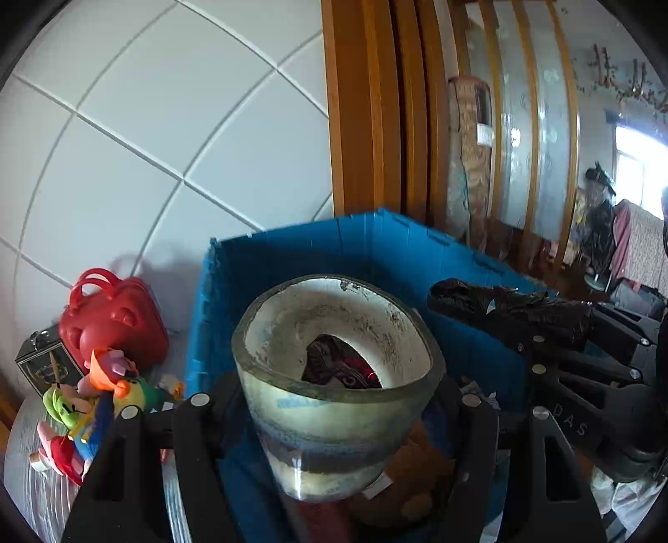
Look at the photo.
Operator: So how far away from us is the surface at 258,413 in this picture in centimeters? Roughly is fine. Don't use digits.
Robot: Seven centimetres
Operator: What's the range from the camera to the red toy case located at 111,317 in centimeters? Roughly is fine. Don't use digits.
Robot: Forty-two centimetres
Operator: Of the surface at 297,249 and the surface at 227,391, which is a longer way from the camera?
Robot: The surface at 297,249
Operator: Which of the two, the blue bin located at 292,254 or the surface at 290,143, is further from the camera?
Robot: The surface at 290,143
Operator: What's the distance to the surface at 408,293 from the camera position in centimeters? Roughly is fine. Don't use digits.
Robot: Fifty-two centimetres
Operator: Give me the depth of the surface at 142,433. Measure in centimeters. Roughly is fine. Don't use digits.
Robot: Six centimetres
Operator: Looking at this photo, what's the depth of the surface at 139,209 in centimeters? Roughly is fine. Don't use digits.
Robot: Fifty-one centimetres
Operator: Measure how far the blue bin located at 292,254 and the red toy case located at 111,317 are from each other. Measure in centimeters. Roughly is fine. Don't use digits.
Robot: Forty-six centimetres
